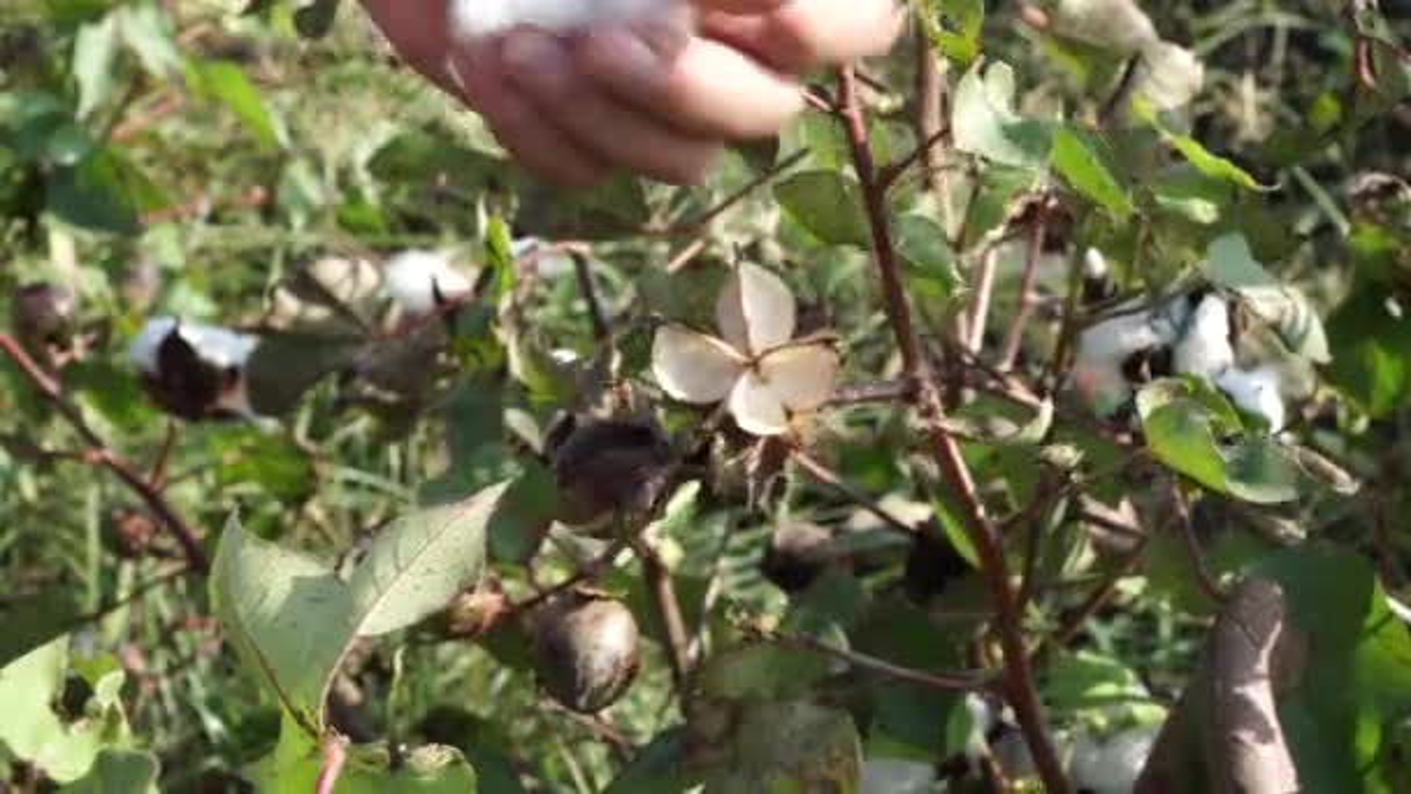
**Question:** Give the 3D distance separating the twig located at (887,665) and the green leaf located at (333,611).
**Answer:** Around 28.1cm, point to point.

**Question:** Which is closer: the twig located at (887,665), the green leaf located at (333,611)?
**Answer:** The green leaf is nearer the lens.

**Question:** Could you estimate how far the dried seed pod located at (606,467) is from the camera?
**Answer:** It's about 117.9cm away.

